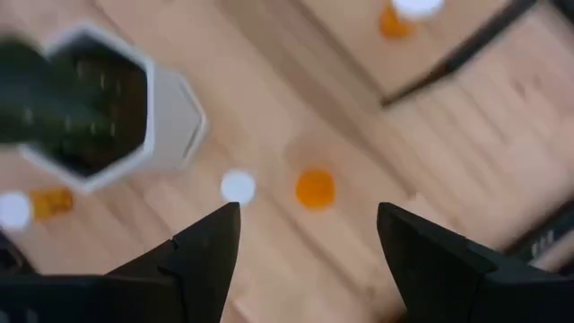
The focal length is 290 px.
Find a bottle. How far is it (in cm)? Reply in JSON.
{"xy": [404, 22], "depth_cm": 27.1}
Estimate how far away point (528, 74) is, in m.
0.336
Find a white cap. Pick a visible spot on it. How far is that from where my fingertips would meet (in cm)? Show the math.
Where the fingertips would meet: pixel (312, 212), depth ≈ 10.9 cm
White cap: pixel (16, 210), depth ≈ 34.1 cm
Forward = object depth - fingertip depth = 34.1 - 10.9 = 23.2 cm
Right of the fingertips ≈ -33.0 cm
Down from the fingertips ≈ 3.7 cm
Straight-line distance = √(forward² + right² + down²) = √(23.2² + (-33.0)² + 3.7²) = 40.5 cm
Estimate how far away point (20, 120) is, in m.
0.150
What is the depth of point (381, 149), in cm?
35.6
